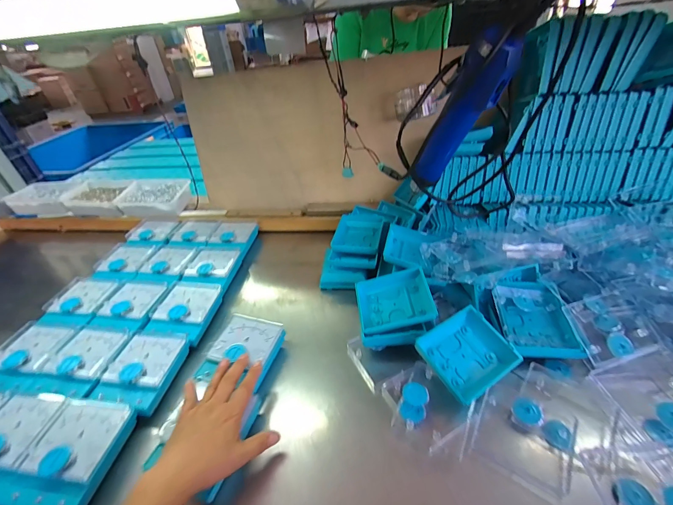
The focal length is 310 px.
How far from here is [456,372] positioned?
0.42m

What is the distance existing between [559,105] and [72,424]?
0.87m

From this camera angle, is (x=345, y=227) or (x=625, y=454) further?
(x=345, y=227)

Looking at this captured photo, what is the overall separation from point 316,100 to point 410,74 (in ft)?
0.67

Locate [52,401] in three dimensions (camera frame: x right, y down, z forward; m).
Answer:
(-0.394, 0.206, 0.423)

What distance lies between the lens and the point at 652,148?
1.720 feet

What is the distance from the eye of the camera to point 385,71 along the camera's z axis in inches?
25.16

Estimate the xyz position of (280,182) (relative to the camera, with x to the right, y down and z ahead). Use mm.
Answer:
(-142, -177, 780)

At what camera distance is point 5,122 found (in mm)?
992

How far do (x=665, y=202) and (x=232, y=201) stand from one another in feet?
2.95

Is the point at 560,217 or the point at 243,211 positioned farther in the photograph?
the point at 243,211

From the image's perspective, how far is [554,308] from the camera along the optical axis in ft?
1.56

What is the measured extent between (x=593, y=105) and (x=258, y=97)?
64.6cm

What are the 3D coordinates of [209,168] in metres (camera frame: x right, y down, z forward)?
(-0.328, -0.218, 0.791)

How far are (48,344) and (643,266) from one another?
94.2 cm

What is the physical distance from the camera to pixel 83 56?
1.531 ft

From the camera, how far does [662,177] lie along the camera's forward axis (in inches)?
21.27

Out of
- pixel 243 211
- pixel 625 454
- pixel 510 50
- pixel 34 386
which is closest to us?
pixel 510 50

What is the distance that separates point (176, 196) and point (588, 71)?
89.1cm

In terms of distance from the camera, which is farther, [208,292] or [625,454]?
[208,292]

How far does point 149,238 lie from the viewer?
735mm

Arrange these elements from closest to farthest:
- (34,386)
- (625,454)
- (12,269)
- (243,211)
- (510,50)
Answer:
(510,50) → (625,454) → (34,386) → (243,211) → (12,269)

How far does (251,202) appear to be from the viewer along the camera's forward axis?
31.99 inches
